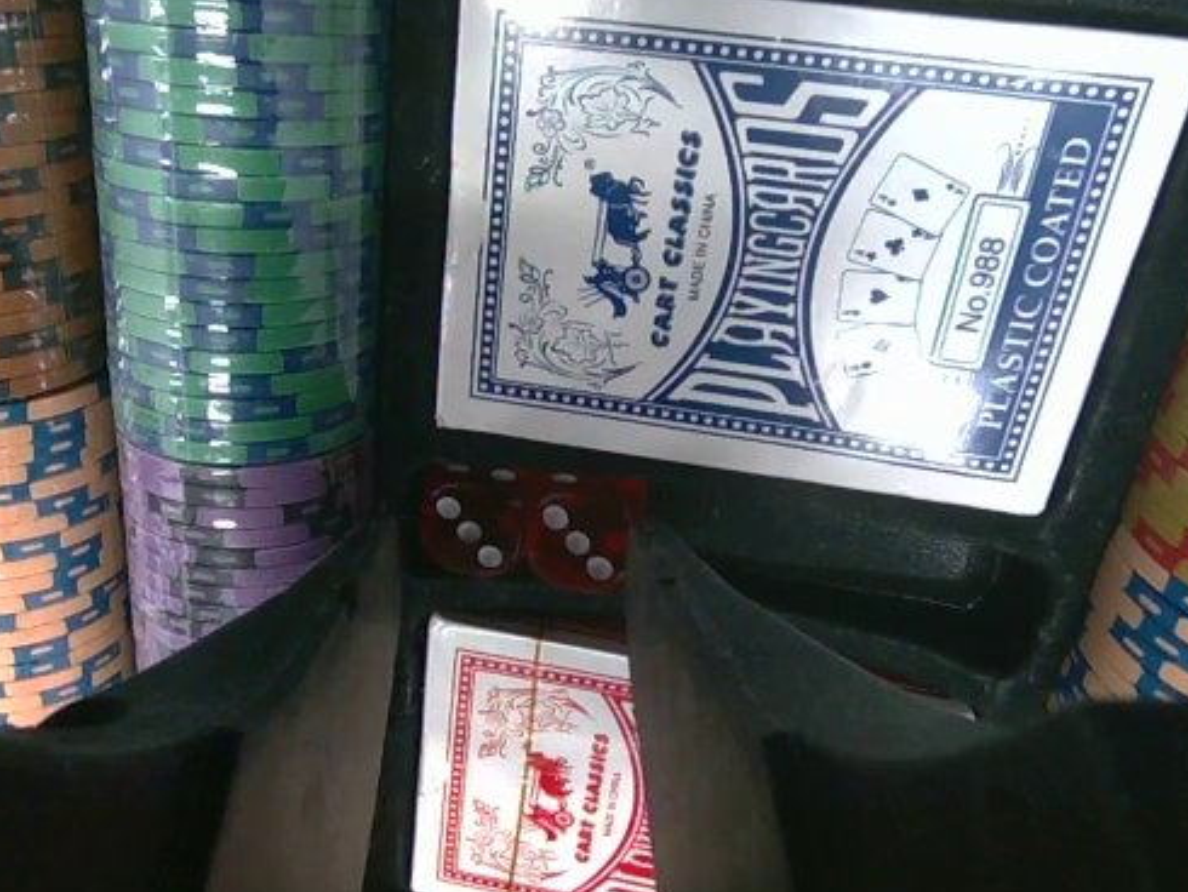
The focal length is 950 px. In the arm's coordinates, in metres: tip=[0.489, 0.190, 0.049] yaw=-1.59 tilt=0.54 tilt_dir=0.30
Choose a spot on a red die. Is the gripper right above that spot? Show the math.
Red die: pixel (473, 510)
Spot straight below the gripper: (515, 526)
Offset right in the image ≈ -0.007 m
Offset up in the image ≈ 0.003 m
Image right, in the arm's axes = (cos(yaw), sin(yaw)) = (cos(-1.59), sin(-1.59)) = (-0.019, -1.000)
Image up, in the arm's axes = (-sin(yaw), cos(yaw)) = (1.000, -0.019)
Move = offset right * image right + offset up * image up = -0.007 * (-0.019, -1.000) + 0.003 * (1.000, -0.019) = (0.003, 0.007) m
New position = tip + move = (0.489, 0.190) + (0.003, 0.007) = (0.492, 0.197) m
Length of the move = sqrt(0.003^2 + 0.007^2) = 0.008 m
Lined up (within 0.02 m)? 0.008 < 0.02, so yes
